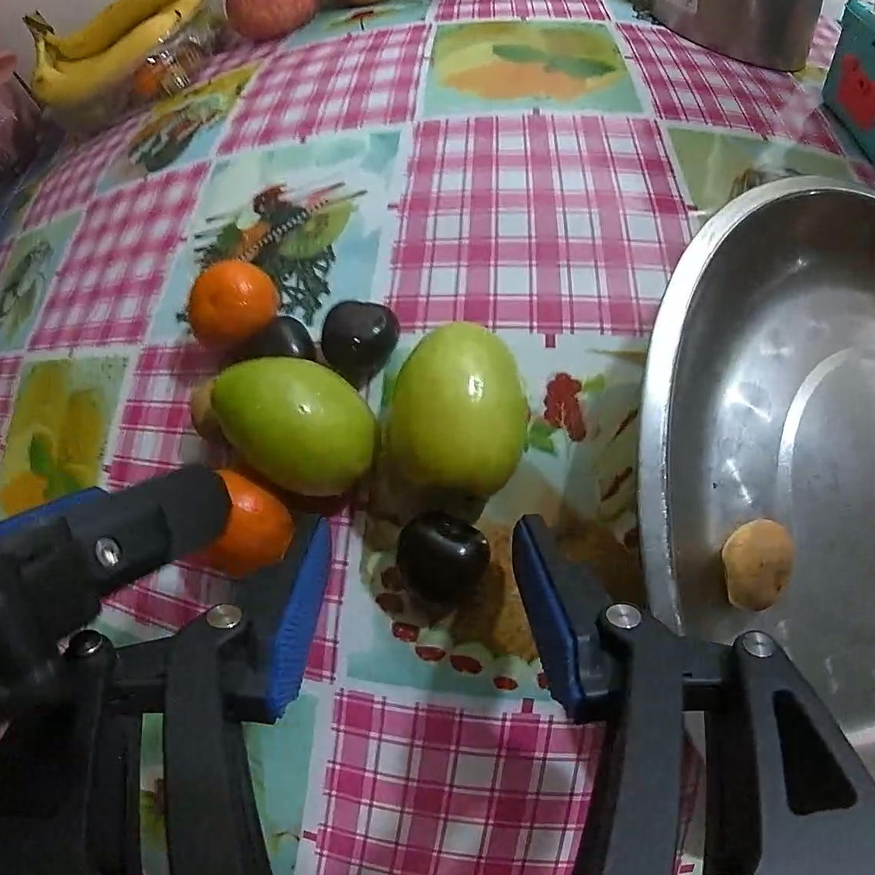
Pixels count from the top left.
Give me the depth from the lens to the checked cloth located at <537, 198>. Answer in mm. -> 175
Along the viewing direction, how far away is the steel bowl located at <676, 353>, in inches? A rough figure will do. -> 4
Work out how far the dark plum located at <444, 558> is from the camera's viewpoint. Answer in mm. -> 121
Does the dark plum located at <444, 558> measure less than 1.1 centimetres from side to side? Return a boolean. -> false
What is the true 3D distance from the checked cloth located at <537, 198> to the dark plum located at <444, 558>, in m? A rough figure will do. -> 0.14
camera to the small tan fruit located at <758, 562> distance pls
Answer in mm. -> 99
